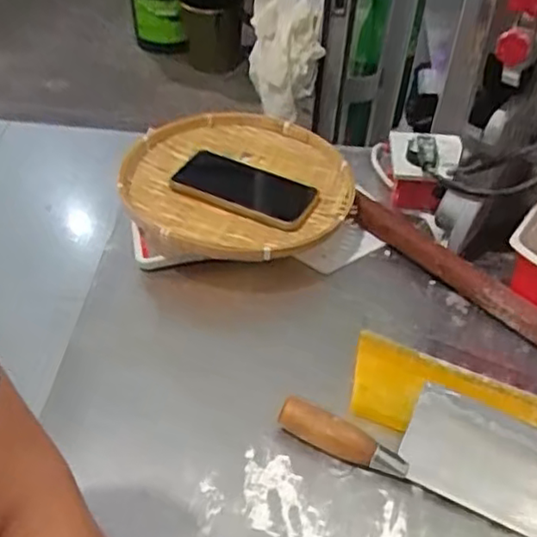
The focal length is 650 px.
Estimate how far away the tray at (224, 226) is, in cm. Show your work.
Edge pixels: (117, 191), (354, 182)
True size ≈ 27.4 cm
Size in pixels = sqrt((354 - 117)^2 + (191 - 182)^2) = 237 px
Distance = focal length * true size / size in pixels = 650 * 27.4 / 237 = 75.1 cm
